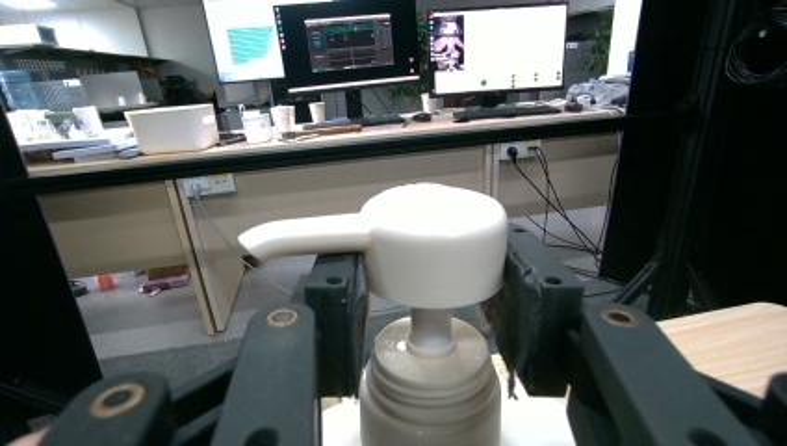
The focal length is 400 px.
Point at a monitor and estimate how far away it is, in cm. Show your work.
Location: (496, 43)
Edge pixels: (429, 52), (565, 46)
Size in the image = √((565 − 429)² + (52 − 46)²) = 136 px
Actual size ≈ 60.1 cm
Distance = focal length × actual size ÷ size in the image = 400 × 60.1 ÷ 136 = 176.8 cm
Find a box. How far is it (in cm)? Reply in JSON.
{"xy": [173, 129], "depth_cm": 135.9}
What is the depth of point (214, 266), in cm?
158.5
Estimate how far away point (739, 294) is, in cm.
123.3
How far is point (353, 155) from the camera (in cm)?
102.7
